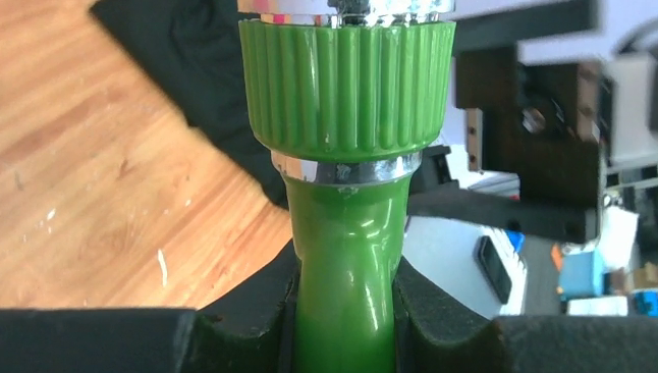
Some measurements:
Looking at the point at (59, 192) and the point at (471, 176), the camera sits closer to the point at (59, 192).
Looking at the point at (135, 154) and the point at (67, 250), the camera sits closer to the point at (67, 250).
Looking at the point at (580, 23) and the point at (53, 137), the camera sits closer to the point at (580, 23).
